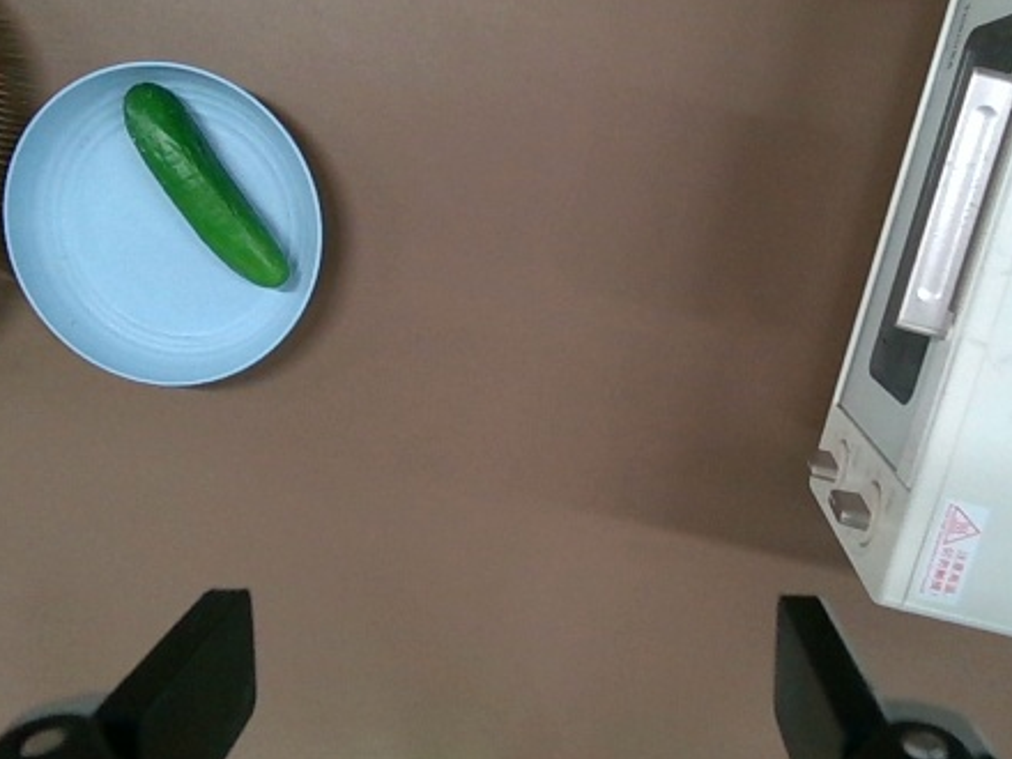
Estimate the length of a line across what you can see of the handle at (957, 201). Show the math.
Actual span ~ 13.3 cm
Edge pixels: (916, 333), (999, 72)
Span in pixels = sqrt((999 - 916)**2 + (333 - 72)**2) = 274 px
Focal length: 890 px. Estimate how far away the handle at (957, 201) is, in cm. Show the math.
Distance from the camera = focal length * actual span / span in pixels = 890 * 13.3 / 274 = 43.2 cm
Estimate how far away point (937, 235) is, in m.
0.443
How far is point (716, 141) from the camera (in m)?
0.624
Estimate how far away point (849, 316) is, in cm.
64.1
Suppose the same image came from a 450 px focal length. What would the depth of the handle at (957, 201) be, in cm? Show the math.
Distance from the camera = focal length * actual span / span in pixels = 450 * 13.3 / 274 = 21.8 cm
